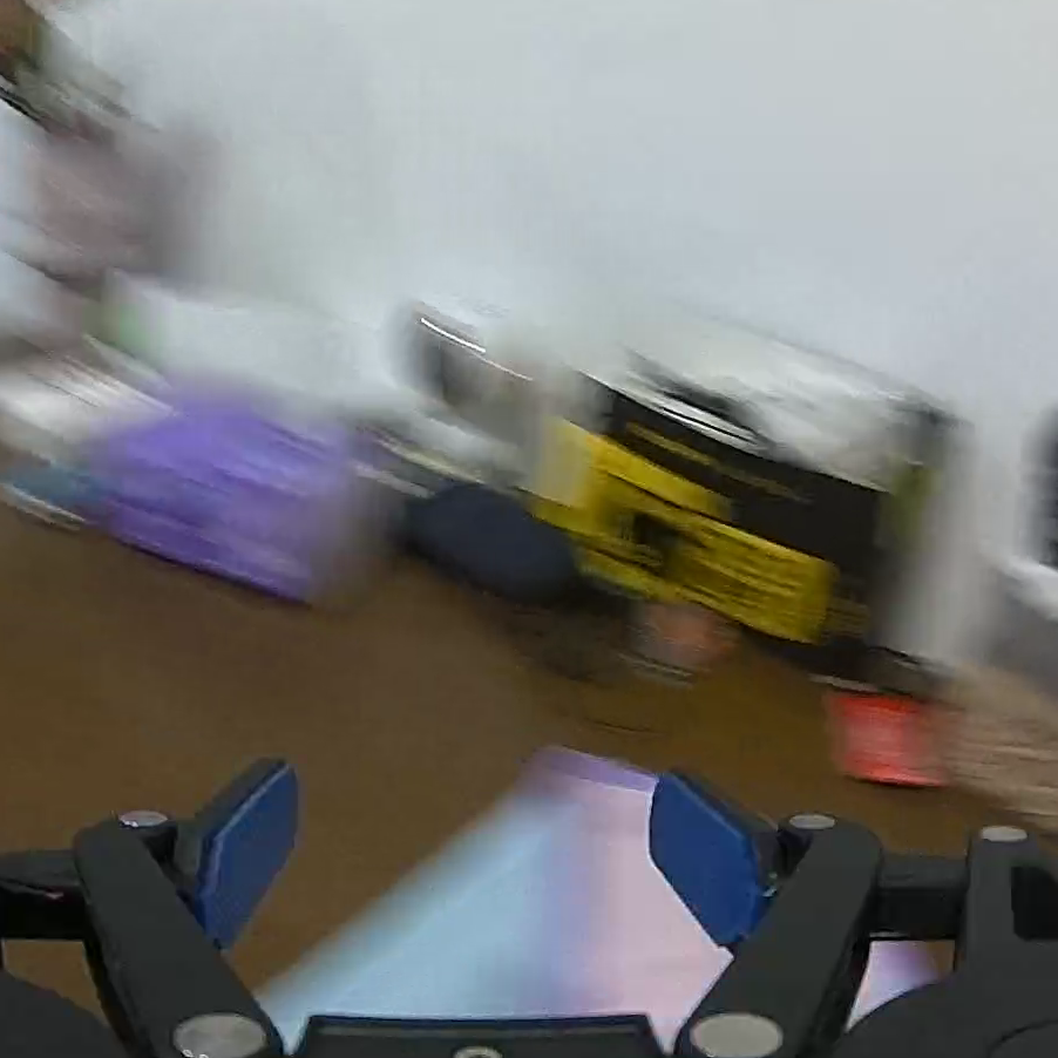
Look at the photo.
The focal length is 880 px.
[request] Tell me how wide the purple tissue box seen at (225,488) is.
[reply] 9.1 cm
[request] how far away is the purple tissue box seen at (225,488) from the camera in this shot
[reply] 42.5 cm
